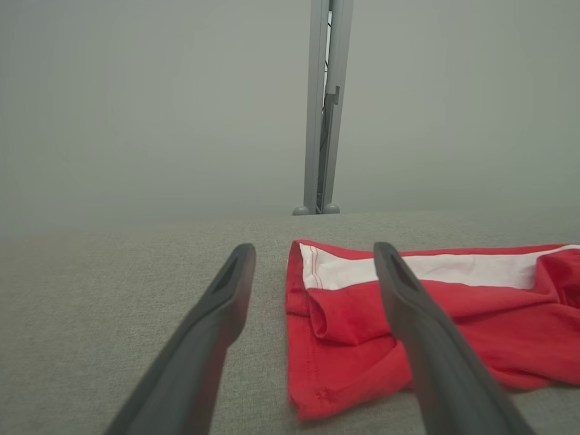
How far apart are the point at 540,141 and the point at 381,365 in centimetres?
81.6

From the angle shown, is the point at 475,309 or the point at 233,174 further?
the point at 233,174

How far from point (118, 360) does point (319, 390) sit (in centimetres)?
14.0

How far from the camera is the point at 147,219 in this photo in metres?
0.695

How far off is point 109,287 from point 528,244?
18.22 inches

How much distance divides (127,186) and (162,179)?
7.4 cm

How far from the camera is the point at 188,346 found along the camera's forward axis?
65 mm

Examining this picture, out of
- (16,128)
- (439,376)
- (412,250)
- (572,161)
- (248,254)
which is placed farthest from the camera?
(572,161)

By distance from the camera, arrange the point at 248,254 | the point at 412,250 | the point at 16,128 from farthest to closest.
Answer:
the point at 16,128 > the point at 412,250 > the point at 248,254

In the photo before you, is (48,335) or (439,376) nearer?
(439,376)

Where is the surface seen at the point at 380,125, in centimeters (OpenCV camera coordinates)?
(20.0, -20.6, 64.9)

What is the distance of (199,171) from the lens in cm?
65.8

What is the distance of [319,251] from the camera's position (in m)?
0.250

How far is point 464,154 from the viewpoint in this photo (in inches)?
27.09

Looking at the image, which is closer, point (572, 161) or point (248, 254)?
point (248, 254)

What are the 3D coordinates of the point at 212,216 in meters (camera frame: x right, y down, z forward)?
(-0.179, -0.003, 0.710)

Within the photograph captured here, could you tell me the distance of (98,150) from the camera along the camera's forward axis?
0.620 meters

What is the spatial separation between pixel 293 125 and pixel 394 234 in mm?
362

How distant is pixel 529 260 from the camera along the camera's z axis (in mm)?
250

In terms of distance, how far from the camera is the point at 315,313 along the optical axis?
0.702ft

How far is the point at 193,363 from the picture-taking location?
0.202 ft

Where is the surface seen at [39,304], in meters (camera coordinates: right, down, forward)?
(-0.212, 0.074, 0.261)
